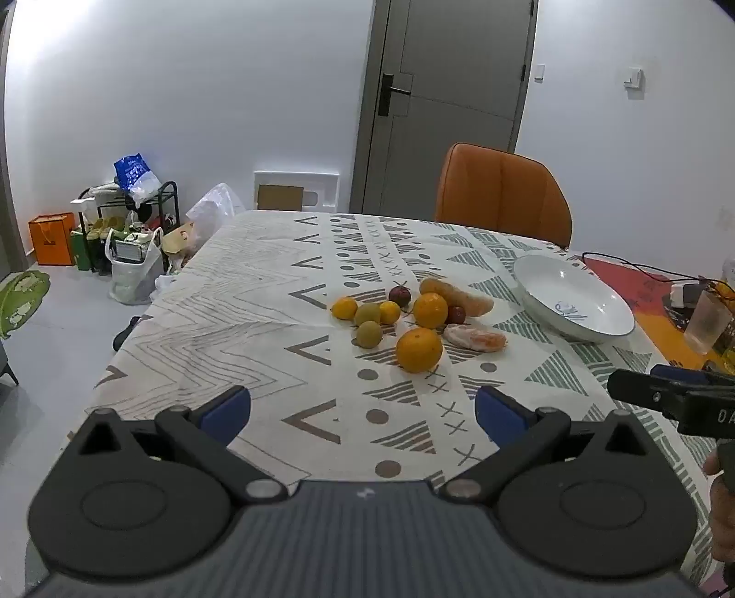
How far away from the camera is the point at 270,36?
126.0 cm

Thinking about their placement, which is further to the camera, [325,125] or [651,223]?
[325,125]

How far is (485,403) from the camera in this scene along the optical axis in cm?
12.8

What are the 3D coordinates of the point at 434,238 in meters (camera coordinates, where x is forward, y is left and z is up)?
(0.579, -0.122, 0.121)

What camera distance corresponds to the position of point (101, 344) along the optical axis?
3.977 feet

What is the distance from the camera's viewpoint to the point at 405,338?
305mm

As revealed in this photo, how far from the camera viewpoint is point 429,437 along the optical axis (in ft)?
0.823

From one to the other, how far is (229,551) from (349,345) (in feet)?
0.966

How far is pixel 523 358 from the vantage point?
0.343 m

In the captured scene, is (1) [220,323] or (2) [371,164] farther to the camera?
(2) [371,164]

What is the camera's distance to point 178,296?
0.358 metres

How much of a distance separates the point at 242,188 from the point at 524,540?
76.18 inches

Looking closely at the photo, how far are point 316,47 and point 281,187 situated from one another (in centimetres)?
77.7

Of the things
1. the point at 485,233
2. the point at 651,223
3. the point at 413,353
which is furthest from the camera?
the point at 651,223

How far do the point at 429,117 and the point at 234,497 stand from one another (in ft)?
6.163

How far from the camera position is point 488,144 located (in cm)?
167.1

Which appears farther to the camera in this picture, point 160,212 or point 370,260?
point 160,212

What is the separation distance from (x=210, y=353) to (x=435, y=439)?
21.2cm

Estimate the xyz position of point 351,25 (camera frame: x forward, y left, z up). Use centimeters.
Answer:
(127.3, 6.5, 139.8)

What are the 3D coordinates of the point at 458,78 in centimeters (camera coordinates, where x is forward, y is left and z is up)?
(145.9, -49.4, 120.1)

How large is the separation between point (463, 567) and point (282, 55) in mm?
1880

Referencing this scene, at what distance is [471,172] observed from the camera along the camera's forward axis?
2.776ft

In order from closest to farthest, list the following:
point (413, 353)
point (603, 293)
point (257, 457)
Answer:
point (257, 457), point (413, 353), point (603, 293)
